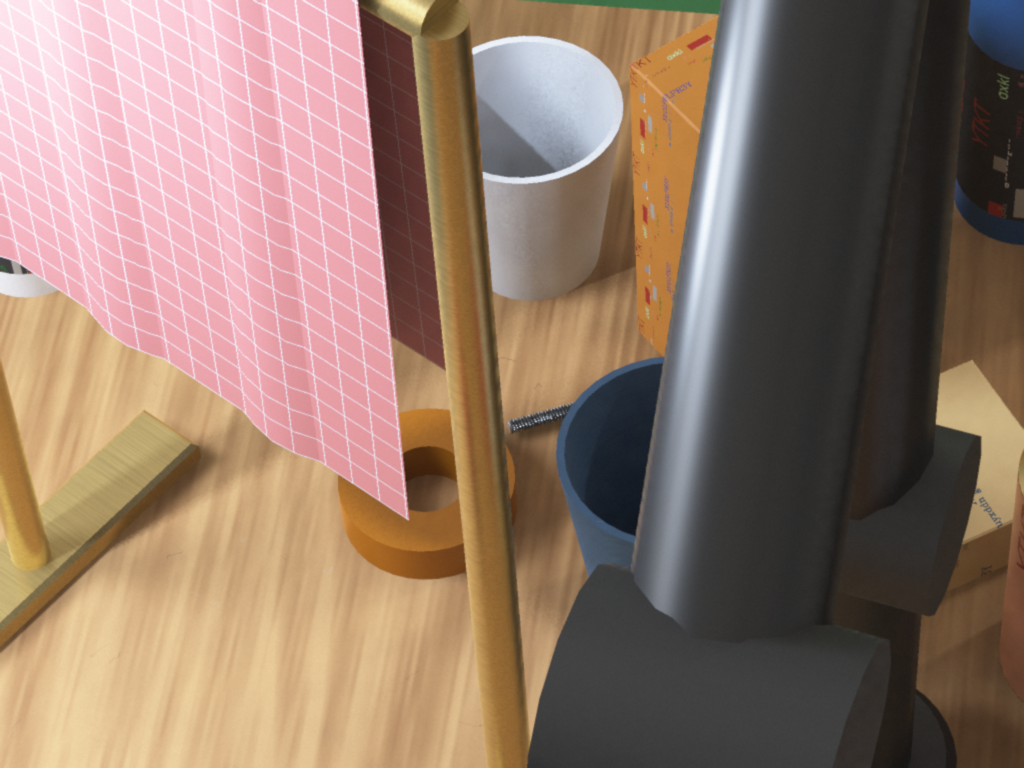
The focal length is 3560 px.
the point at 902,670 distance to camera - 1.21 meters
depth at the point at 592,746 - 0.79 meters
range to the cup seen at 540,134 - 1.47 meters
the point at 908,578 distance to camera - 1.13 meters
the point at 78,293 depth from viewpoint - 1.16 meters
